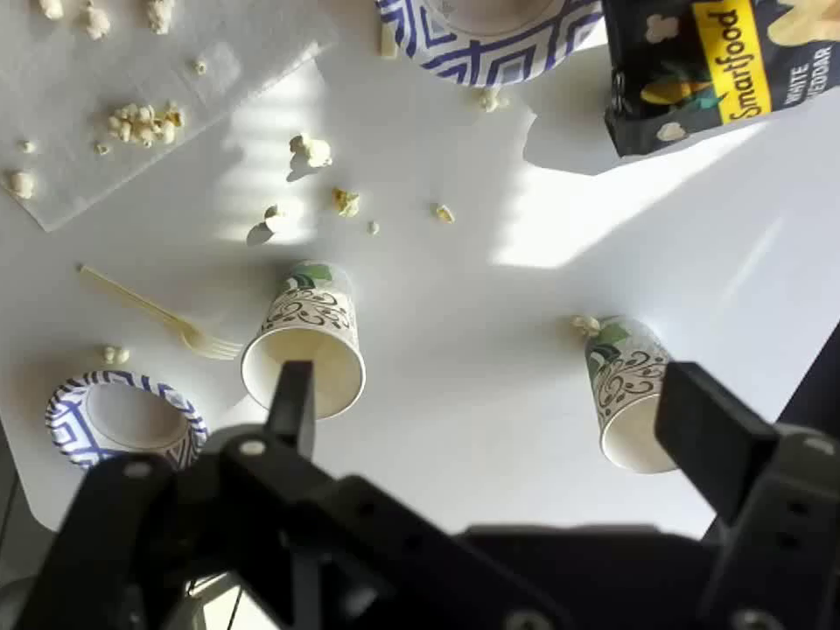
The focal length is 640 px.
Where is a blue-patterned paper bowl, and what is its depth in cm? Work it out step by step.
Pixel: (116, 414)
Edge pixels: (45, 418), (204, 421)
Size in pixels = √((204 - 45)² + (421 - 418)²) = 159 px
Actual size ≈ 15.1 cm
Depth = focal length × actual size / size in pixels = 640 × 15.1 / 159 = 60.8 cm
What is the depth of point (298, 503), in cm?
9.3
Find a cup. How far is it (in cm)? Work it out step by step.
Pixel: (626, 353)
Edge pixels: (621, 317), (646, 472)
Size in pixels = √((646 - 621)² + (472 - 317)²) = 157 px
Actual size ≈ 12.7 cm
Depth = focal length × actual size / size in pixels = 640 × 12.7 / 157 = 51.8 cm
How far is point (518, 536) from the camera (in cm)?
9.6
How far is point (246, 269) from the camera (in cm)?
54.4
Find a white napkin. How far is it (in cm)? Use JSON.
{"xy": [7, 73], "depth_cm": 45.4}
